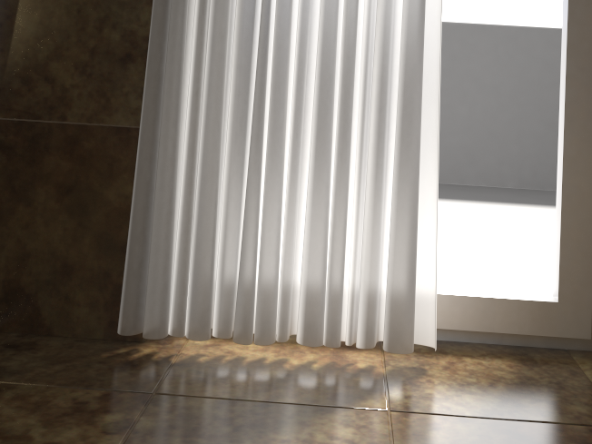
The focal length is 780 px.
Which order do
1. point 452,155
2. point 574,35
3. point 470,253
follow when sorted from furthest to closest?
point 452,155, point 470,253, point 574,35

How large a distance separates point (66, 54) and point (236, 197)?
39 cm

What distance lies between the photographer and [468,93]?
151 inches

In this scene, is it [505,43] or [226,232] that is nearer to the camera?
[226,232]

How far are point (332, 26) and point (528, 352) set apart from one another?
2.21ft

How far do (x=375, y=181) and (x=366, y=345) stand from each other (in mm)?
259

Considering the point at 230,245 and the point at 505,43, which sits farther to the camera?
the point at 505,43

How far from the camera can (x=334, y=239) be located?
1324mm

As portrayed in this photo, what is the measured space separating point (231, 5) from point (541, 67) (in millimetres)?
2832

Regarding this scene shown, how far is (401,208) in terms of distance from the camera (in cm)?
129

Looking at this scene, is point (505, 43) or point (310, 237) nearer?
point (310, 237)

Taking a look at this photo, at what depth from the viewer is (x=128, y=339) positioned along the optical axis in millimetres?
1426

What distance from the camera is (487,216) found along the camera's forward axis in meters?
3.03

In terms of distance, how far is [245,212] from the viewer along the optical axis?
132cm

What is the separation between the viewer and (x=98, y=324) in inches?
56.1

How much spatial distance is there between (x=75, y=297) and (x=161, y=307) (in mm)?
175

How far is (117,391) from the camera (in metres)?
1.22

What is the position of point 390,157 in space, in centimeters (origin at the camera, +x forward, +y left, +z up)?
(134, -16, 11)

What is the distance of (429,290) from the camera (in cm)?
137

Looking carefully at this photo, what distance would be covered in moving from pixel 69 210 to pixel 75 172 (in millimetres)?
64

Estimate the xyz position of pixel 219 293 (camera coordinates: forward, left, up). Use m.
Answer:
(1.35, 0.12, -0.11)

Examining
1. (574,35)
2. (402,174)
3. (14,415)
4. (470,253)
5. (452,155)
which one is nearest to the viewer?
(14,415)

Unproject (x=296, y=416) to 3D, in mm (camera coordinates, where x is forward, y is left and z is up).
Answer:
(1173, -2, -253)
